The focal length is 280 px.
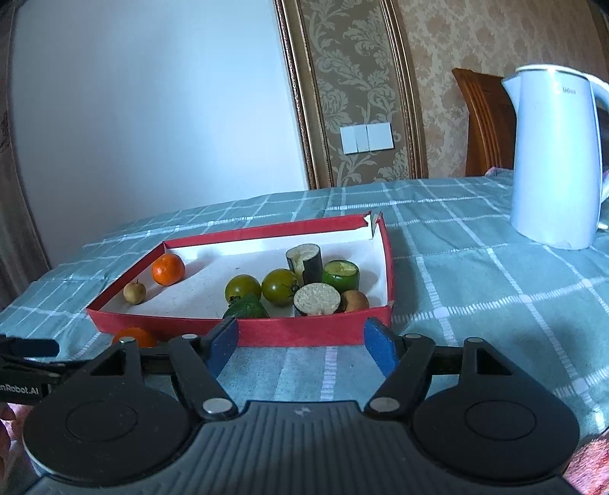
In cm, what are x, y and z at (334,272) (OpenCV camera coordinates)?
(2.8, 1.6, 24.4)

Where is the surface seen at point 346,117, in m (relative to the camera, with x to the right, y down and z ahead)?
(0.142, -0.434, 0.827)

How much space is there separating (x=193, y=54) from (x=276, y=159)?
0.51m

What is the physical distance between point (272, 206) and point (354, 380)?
0.48 m

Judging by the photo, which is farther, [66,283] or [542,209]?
[66,283]

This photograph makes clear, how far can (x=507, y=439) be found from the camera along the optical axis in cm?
3.6

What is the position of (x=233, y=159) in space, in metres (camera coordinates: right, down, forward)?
(-0.239, -0.326, 0.933)

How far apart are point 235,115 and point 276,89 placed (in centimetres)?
16.6

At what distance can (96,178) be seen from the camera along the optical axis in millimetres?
885

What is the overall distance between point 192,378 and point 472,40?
4.536ft

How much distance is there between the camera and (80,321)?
293 mm

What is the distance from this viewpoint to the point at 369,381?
17.2cm

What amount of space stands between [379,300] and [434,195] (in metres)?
0.36

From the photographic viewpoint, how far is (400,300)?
0.802 ft

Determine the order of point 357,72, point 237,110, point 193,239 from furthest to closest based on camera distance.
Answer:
1. point 237,110
2. point 357,72
3. point 193,239

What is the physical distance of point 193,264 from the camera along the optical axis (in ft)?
1.28

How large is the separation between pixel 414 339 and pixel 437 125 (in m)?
1.08

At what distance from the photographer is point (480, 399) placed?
0.05m

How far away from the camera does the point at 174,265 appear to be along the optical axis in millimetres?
336

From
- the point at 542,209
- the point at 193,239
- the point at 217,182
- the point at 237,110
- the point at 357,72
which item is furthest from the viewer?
the point at 217,182

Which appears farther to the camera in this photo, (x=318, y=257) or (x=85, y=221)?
(x=85, y=221)

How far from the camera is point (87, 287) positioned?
39.2 cm

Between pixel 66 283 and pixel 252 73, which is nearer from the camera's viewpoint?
pixel 66 283
